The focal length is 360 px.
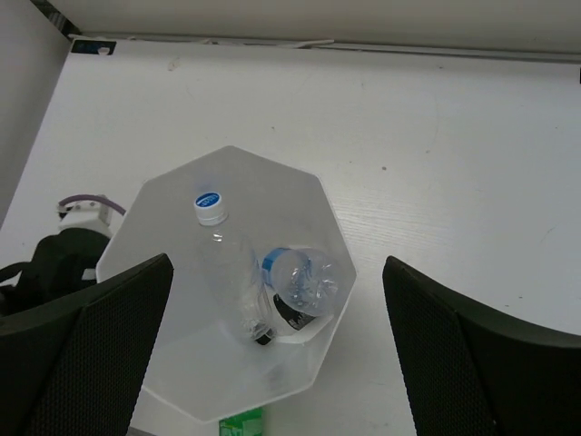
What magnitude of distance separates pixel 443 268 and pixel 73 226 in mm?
483

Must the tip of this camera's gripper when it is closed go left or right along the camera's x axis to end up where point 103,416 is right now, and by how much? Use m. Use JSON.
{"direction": "left", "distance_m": 0.046}

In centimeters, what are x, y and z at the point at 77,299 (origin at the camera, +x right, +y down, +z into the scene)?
(-5.9, 2.1, 9.7)

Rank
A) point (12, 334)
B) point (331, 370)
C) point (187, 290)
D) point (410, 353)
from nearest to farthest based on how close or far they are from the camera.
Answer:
point (12, 334) → point (410, 353) → point (187, 290) → point (331, 370)

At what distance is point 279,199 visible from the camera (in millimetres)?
351

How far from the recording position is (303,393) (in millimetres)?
515

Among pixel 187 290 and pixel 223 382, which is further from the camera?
pixel 187 290

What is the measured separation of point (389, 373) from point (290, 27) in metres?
0.605

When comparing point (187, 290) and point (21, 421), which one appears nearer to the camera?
point (21, 421)

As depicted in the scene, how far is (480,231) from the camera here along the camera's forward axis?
0.520 meters

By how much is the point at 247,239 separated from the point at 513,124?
1.478 ft

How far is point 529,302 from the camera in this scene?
48.5 cm

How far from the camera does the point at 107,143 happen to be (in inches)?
27.29

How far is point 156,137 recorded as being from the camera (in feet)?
2.209

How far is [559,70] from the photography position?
55.5 centimetres

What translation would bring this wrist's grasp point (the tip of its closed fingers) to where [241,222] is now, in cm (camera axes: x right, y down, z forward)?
(-4.9, -1.7, 25.5)

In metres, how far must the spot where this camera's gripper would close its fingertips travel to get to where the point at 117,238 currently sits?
0.224

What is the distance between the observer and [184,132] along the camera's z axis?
66.4cm

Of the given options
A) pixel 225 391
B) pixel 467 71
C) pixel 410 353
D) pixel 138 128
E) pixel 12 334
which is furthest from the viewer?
pixel 138 128

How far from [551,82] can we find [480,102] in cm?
10.9

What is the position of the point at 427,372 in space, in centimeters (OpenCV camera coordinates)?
(3.9, 4.3, 10.1)

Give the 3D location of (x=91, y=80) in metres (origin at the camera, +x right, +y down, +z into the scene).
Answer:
(-0.420, -0.301, 0.741)

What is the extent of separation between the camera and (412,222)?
0.543 m

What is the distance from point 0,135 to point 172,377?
69.4cm

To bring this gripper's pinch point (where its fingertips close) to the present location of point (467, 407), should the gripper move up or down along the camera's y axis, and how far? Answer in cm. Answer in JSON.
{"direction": "down", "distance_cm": 2.4}

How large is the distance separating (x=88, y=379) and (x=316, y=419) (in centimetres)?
48.4

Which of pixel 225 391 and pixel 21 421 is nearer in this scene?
pixel 21 421
